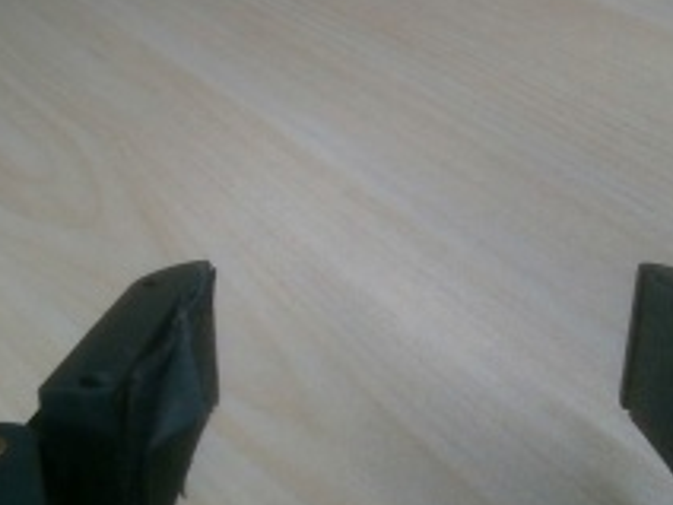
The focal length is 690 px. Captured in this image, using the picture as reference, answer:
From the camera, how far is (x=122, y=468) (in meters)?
0.07

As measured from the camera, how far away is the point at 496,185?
0.16 m

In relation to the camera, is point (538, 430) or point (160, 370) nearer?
point (160, 370)

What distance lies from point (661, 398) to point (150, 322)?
0.220 ft

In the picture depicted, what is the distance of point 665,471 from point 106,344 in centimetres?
10.1

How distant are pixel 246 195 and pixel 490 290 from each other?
0.06 meters

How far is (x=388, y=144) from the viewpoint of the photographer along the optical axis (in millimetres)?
170

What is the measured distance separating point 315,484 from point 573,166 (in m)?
0.09

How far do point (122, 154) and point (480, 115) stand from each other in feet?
0.31

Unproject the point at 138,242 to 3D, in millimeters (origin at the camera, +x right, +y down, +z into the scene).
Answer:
(-48, -2, 170)

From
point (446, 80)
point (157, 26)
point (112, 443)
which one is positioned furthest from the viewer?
point (157, 26)

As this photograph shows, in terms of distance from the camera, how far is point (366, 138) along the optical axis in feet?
0.56

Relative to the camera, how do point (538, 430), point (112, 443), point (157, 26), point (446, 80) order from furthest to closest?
point (157, 26), point (446, 80), point (538, 430), point (112, 443)

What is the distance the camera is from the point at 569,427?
129mm

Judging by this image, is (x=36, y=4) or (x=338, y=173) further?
(x=36, y=4)

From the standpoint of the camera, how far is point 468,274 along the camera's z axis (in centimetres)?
14.8

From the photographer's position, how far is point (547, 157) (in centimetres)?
15.9

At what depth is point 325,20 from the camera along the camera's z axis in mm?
197

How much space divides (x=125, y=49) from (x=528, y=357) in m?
0.15

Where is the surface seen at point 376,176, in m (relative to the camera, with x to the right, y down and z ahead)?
(0.010, -0.018, 0.166)

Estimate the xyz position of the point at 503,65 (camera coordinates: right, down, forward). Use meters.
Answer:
(0.043, -0.048, 0.176)

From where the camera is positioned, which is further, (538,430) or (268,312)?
(268,312)

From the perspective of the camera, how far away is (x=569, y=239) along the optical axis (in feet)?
0.49
